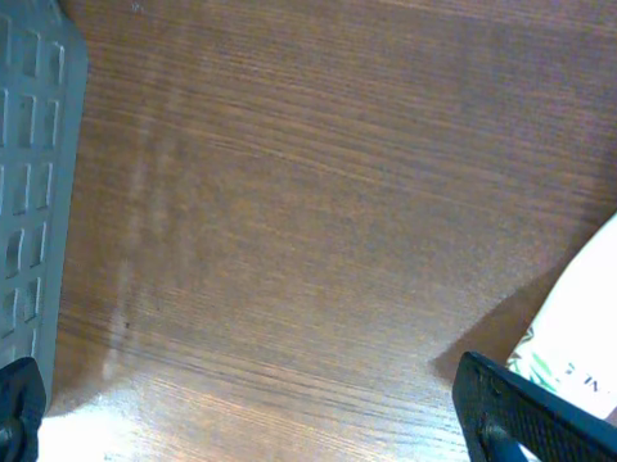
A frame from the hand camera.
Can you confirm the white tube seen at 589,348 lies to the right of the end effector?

Yes

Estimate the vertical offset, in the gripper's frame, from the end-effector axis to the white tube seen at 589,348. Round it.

Down 0.10 meters

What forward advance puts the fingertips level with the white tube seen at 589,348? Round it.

0.12 meters

